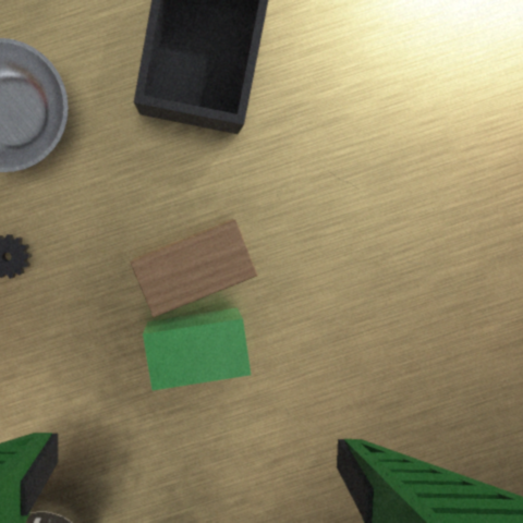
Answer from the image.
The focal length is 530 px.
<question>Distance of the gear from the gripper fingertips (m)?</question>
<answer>0.306</answer>
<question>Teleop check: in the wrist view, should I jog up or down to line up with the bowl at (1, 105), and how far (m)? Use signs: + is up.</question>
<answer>+0.139</answer>
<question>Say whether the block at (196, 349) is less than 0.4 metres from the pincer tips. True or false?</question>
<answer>true</answer>
